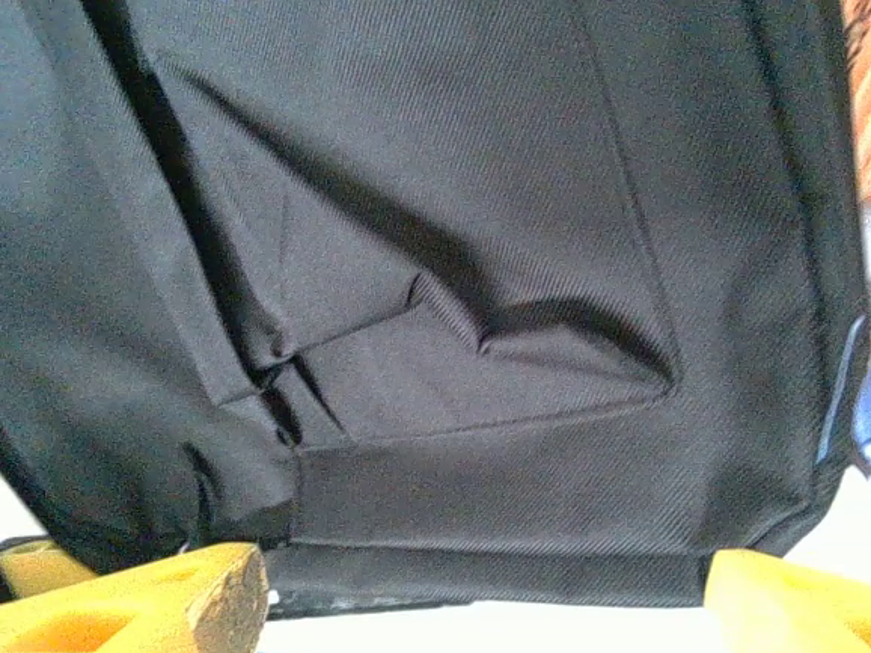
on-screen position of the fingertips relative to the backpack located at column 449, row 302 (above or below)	Below.
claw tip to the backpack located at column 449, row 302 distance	0.115 meters.
